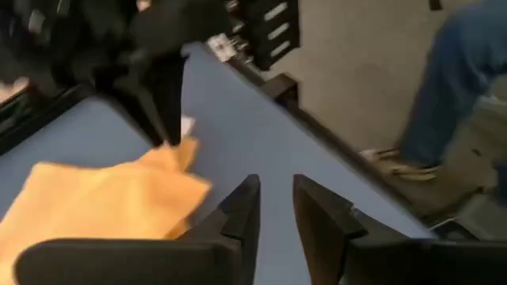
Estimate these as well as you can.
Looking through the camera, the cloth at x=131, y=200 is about 24.5 centimeters away.
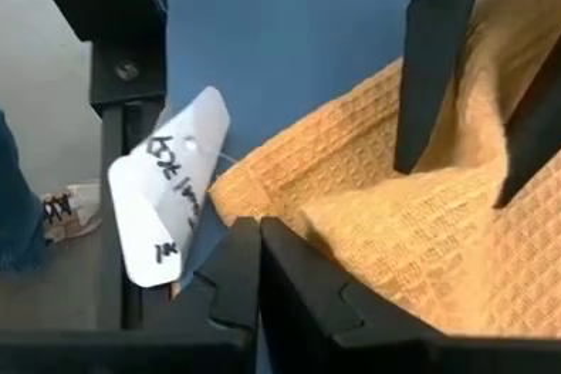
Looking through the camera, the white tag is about 10.8 centimeters away.
